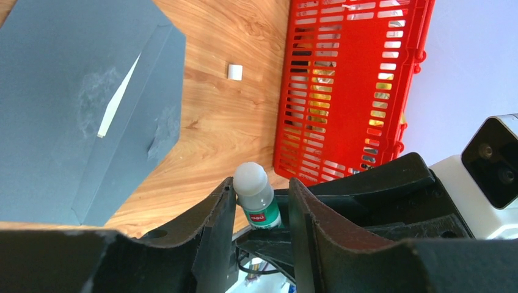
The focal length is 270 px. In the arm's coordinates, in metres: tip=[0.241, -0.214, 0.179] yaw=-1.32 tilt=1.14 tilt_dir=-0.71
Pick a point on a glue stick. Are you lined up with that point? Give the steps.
Glue stick: at (252, 187)
Going straight down, the gripper lands at: (87, 133)
Offset right in the image ≈ -0.022 m (as if seen from straight overhead; perspective puts the point's pixel right of the landing spot)
Offset up in the image ≈ 0.007 m (as if seen from straight overhead; perspective puts the point's pixel below the landing spot)
Image right, in the arm's axes = (cos(yaw), sin(yaw)) = (cos(-1.32), sin(-1.32)) = (0.248, -0.969)
Image up, in the arm's axes = (-sin(yaw), cos(yaw)) = (0.969, 0.248)
Move = offset right × image right + offset up × image up = -0.022 × (0.248, -0.969) + 0.007 × (0.969, 0.248) = (0.001, 0.023) m
Target = tip + move = (0.241, -0.214) + (0.001, 0.023) = (0.242, -0.191) m
Length of the move = √(0.001² + 0.023²) = 0.023 m
Lined up (within 0.02 m)? 0.023 ≥ 0.02, so no
